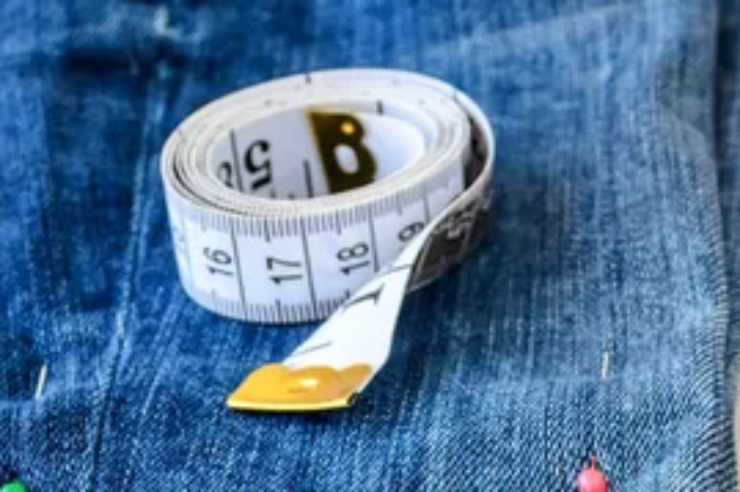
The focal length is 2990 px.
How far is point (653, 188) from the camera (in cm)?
63.0
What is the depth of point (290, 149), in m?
0.628
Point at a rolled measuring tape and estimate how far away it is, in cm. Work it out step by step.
Position in the image: (325, 215)
Edge pixels: (229, 405), (430, 78)
Apparent size = √((430 − 229)² + (405 − 78)²) = 384 px
Actual size ≈ 7.7 cm
Depth = focal length × actual size / apparent size = 2990 × 7.7 / 384 = 60.0 cm
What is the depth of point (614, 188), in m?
0.636
